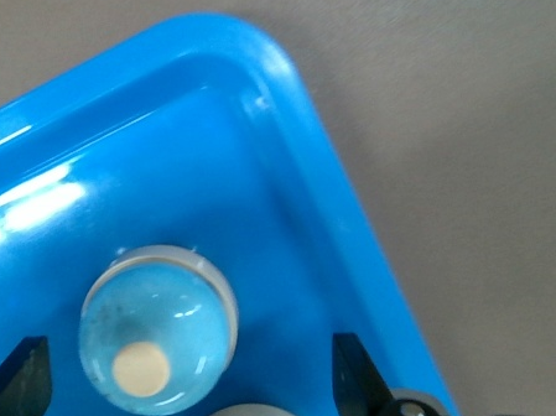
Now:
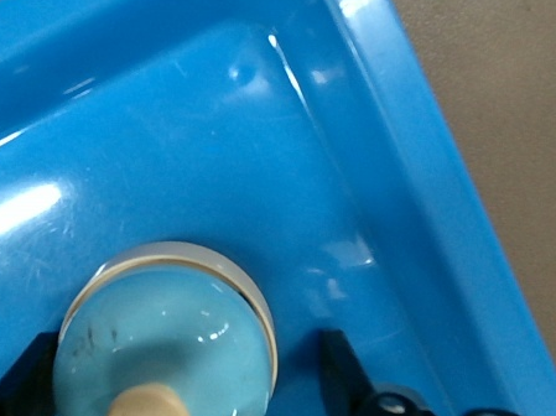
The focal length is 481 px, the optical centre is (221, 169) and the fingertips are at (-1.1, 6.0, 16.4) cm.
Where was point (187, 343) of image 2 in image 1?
[169, 317]
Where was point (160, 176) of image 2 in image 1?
[154, 196]
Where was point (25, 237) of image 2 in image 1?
[58, 240]
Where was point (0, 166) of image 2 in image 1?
[40, 192]
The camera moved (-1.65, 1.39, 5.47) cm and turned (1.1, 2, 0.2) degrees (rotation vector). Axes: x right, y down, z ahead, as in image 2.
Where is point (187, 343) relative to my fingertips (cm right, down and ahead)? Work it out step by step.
Same point in image 1: (169, 317)
Lens distortion: small
Corrected for the turn = (169, 317) rotated by (-1.1, -2, -0.2) degrees = (152, 328)
Shift in x = 152 - 187 = -35 px
Pixels from centre = 152 - 221 = -69 px
Depth = (focal length * move right - pixels from centre * move ahead) / shift = (481 * (-1.65) - (-69) * 5.47) / (-35) = (-793.65 - (-377.43)) / (-35) = -416.22 / (-35) = 11.9 cm
Right of the camera = (x - centre x) * depth / focal length = (187 - 221) * 11.9 / 481 = -0.8 cm
Down from the camera = (y - centre y) * depth / focal length = (343 - 169) * 11.9 / 481 = 4.3 cm
From the fingertips = (right, down, depth) - fingertips = (-0.8, 4.3, 11.9) - (-1.1, 6.0, 16.4) = (0.3, -1.7, -4.5) cm
If I closed now, would that point be between the fingertips? no
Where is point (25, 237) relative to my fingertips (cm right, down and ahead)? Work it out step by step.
Same point in image 1: (58, 240)
Lens distortion: small
Corrected for the turn = (58, 240) rotated by (-1.1, -2, -0.2) degrees = (39, 251)
Shift in x = 39 - 25 = 14 px
Pixels from centre = 39 - 221 = -182 px
Depth = (focal length * move right - pixels from centre * move ahead) / shift = (481 * (-1.65) - (-182) * 5.47) / 14 = (-793.65 - (-995.54)) / 14 = 201.89 / 14 = 14.4 cm
Right of the camera = (x - centre x) * depth / focal length = (25 - 221) * 14.4 / 481 = -5.9 cm
Down from the camera = (y - centre y) * depth / focal length = (237 - 169) * 14.4 / 481 = 2.0 cm
From the fingertips = (right, down, depth) - fingertips = (-5.9, 2.0, 14.4) - (-1.1, 6.0, 16.4) = (-4.8, -4.0, -2.0) cm
If I closed now, would that point be between the fingertips? no
